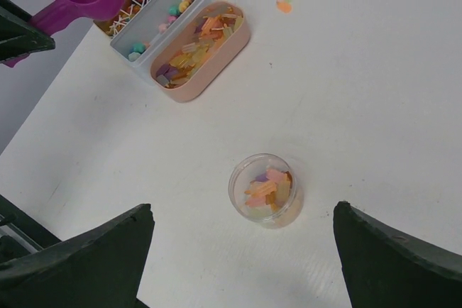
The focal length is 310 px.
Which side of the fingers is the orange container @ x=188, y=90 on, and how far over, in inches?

Close to 3.6 inches to the left.

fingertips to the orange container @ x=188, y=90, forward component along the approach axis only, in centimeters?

34.1 centimeters.

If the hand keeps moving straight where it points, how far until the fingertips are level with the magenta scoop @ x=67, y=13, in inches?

Something like 11.8 inches.

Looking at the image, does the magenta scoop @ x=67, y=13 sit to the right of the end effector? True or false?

false

